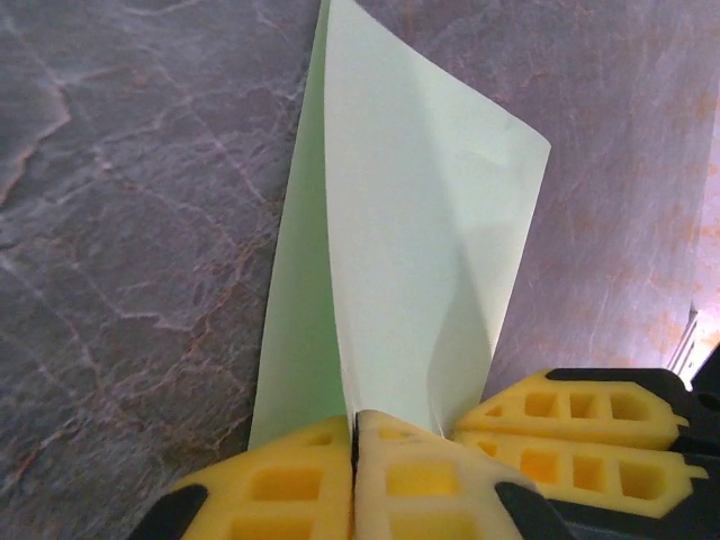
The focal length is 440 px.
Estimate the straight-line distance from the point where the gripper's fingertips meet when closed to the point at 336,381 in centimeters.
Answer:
1.5

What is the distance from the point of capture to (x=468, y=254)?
0.138 m

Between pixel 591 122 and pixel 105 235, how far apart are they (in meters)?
0.208

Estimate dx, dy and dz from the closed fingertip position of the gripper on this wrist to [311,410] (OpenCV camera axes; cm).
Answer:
(-1.1, -0.3, 0.6)

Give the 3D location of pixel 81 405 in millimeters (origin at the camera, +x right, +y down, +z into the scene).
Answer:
(-42, 21, 68)

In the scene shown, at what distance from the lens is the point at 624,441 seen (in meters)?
0.125

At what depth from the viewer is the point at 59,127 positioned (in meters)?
0.060

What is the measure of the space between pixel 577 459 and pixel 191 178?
0.122 metres

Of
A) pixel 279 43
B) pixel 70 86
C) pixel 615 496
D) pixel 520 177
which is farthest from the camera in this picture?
pixel 520 177

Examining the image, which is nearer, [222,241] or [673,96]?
[222,241]

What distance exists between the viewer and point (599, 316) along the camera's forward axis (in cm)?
25.3

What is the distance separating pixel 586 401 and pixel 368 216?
9.6cm

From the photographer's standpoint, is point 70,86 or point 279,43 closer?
point 70,86

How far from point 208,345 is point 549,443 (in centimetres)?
10.3

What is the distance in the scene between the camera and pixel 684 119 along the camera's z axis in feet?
1.114

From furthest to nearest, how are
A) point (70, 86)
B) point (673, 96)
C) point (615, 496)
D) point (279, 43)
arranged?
point (673, 96)
point (615, 496)
point (279, 43)
point (70, 86)

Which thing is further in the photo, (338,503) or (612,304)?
(612,304)

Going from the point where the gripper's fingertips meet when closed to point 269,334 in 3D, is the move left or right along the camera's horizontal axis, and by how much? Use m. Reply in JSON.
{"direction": "left", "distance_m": 0.019}

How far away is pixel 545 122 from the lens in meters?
0.167

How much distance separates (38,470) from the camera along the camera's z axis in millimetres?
65

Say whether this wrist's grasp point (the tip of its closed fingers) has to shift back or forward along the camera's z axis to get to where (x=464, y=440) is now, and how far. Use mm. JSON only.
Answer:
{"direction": "forward", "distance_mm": 45}

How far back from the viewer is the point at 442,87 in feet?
0.389

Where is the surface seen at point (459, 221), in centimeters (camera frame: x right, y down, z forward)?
(3.1, -1.5, 13.2)

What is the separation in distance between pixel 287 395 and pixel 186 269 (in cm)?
3.6

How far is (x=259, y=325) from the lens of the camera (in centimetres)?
8.9

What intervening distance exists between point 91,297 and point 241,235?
27mm

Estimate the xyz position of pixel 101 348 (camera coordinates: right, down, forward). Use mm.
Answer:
(-39, 12, 68)
